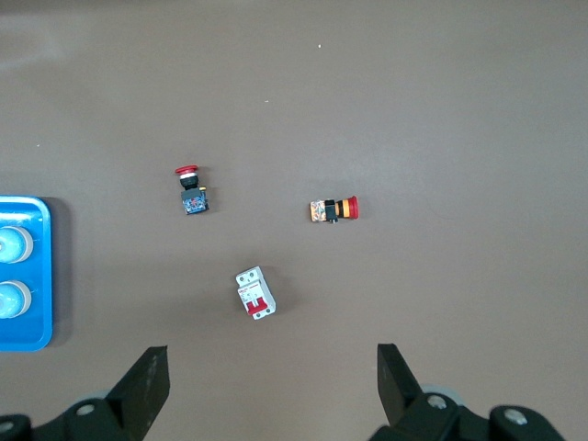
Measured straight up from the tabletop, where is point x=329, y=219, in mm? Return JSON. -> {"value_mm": 25}
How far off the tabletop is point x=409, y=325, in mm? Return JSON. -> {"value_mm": 0}
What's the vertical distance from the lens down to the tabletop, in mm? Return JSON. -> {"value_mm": 607}
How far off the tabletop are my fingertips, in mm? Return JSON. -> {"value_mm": 447}
